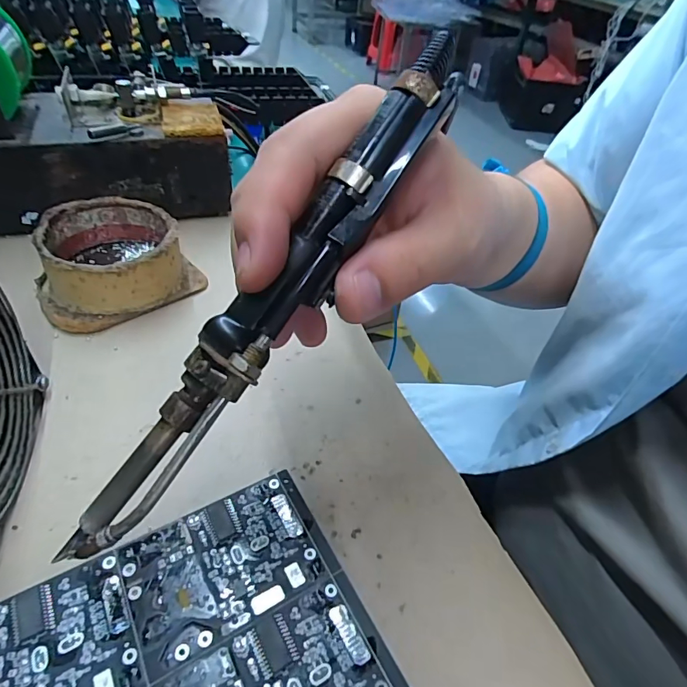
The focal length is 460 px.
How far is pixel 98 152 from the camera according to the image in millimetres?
325

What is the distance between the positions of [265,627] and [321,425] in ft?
0.359

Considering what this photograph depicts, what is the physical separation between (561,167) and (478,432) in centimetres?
23.6

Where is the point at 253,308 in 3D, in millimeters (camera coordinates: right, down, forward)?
(-29, -11, 145)

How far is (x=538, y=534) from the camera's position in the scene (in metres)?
0.288

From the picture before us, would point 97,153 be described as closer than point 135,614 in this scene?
No

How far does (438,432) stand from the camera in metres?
0.441

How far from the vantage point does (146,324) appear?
29.1 centimetres

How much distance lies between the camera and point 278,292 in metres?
0.146

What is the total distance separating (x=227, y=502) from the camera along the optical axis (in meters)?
0.180

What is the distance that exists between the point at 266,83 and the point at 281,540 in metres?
0.572

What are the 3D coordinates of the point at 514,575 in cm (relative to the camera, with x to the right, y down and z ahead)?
(7.7, 10.4, 20.5)

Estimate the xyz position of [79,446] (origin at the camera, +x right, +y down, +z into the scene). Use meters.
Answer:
(-0.130, 0.051, 0.225)

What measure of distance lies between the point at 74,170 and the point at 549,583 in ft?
1.368

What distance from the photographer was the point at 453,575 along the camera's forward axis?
0.198 metres

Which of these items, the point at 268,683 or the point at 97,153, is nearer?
the point at 268,683

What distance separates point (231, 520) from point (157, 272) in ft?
0.595

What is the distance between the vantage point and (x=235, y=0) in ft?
4.242

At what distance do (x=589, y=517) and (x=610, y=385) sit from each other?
74 mm

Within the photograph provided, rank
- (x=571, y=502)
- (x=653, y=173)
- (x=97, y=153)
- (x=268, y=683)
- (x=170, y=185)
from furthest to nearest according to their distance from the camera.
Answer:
1. (x=170, y=185)
2. (x=97, y=153)
3. (x=571, y=502)
4. (x=653, y=173)
5. (x=268, y=683)

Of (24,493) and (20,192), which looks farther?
(20,192)

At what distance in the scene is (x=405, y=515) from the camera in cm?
21.5

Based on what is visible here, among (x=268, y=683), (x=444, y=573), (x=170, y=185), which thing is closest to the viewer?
(x=268, y=683)
